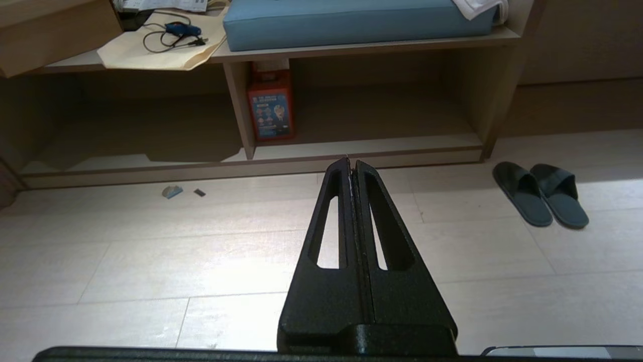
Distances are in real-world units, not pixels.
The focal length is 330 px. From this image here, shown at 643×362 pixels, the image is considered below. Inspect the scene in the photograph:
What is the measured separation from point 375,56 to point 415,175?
57.1 cm

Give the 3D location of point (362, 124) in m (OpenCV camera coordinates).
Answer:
(0.146, -0.221, 1.210)

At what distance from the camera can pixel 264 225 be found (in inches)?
38.29

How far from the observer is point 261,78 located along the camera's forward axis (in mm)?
1107

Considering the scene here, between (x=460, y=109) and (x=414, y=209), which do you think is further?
(x=460, y=109)

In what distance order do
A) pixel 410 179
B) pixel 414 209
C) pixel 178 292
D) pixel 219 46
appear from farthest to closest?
pixel 410 179, pixel 414 209, pixel 219 46, pixel 178 292

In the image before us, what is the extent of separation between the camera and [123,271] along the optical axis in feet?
2.883

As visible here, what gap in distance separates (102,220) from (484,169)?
4.122 feet

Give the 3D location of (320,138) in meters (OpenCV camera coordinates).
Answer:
(-0.007, -0.163, 1.161)

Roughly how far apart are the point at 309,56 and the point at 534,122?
0.980 m

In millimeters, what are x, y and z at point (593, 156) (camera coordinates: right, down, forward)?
(940, -96, 1129)

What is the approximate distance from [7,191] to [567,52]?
7.307ft

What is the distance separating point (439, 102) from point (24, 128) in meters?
1.520

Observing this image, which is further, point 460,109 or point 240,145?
point 460,109

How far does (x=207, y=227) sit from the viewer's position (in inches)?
38.47

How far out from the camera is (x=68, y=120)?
132.1 cm

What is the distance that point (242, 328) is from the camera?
2.455ft

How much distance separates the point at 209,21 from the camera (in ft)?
3.477

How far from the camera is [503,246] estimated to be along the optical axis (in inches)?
34.80

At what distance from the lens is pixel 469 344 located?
701 millimetres

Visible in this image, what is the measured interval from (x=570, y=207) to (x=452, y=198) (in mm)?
331

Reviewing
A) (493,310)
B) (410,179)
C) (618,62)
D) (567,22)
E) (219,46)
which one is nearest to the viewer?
(493,310)
